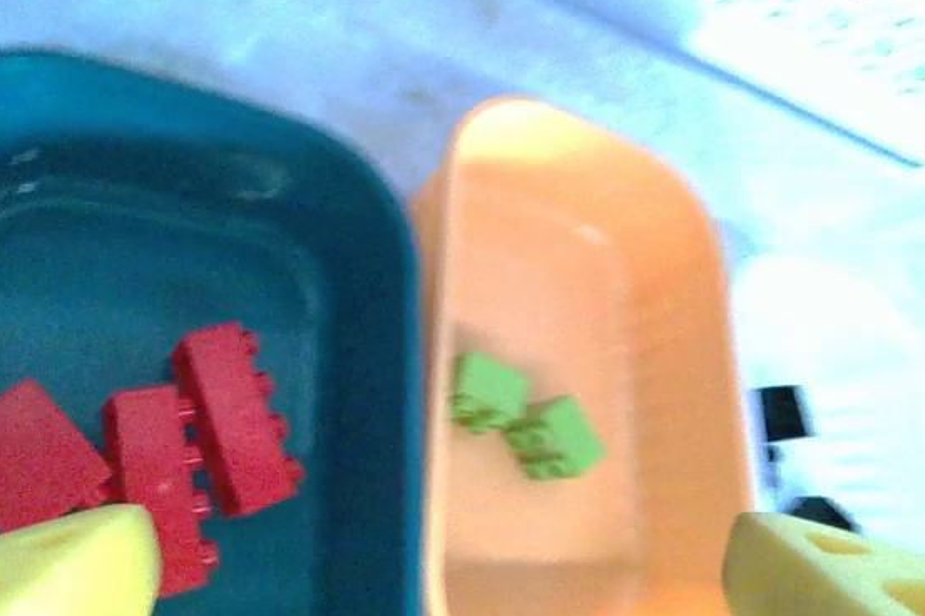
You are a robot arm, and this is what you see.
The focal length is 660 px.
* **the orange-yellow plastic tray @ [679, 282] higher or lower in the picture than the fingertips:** higher
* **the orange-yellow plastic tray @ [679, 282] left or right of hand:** right
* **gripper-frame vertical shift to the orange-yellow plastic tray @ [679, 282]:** down by 3 in
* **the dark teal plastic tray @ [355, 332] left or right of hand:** left
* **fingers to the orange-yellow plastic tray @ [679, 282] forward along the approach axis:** 10 in
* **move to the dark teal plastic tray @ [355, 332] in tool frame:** left by 1 in, down by 2 in and forward by 6 in
